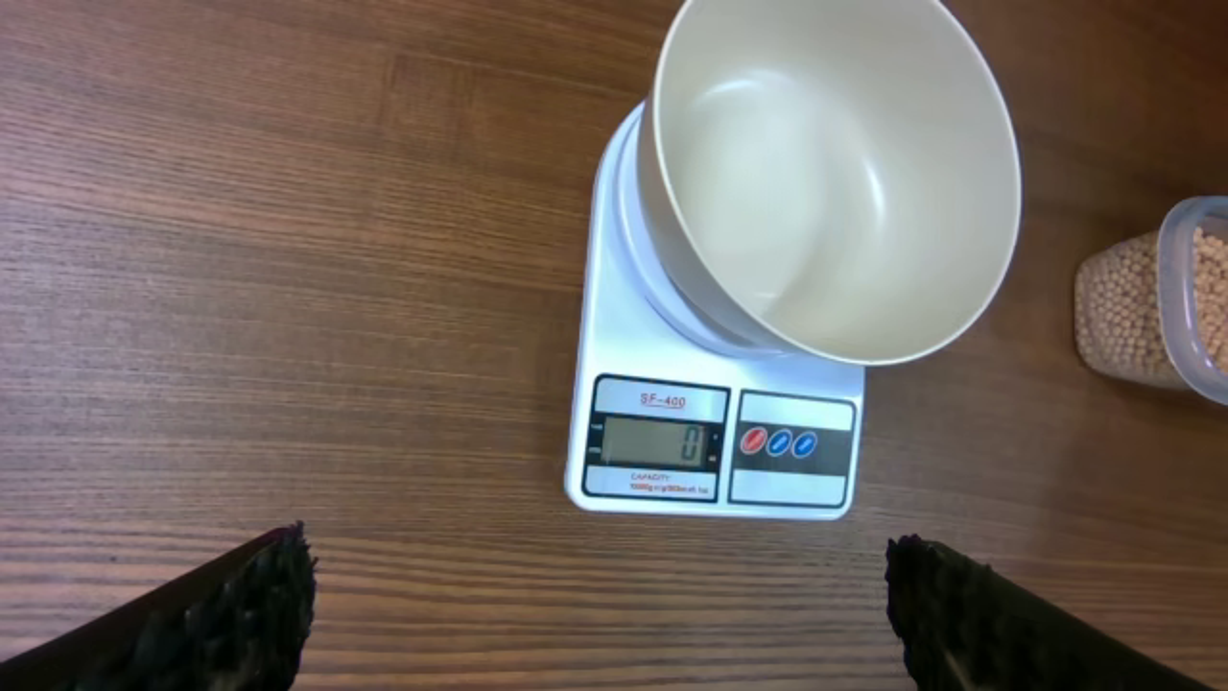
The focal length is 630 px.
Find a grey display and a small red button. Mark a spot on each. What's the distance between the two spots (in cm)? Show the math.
Grey display: at (649, 442), depth ≈ 28.7 cm
Small red button: at (756, 434), depth ≈ 30.3 cm
Gap in the image plane ≈ 5.3 cm
Depth gap = 30.3 - 28.7 = 1.6 cm
Total distance = sqrt(gap in the image plane^2 + depth gap^2) = sqrt(5.3^2 + 1.6^2) = 5.5 cm
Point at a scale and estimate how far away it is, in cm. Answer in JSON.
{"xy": [714, 419], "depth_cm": 29.6}
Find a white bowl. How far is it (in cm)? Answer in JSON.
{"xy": [829, 160], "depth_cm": 30.2}
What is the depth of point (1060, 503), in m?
0.38
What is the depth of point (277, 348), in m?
0.26
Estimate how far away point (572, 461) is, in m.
0.28
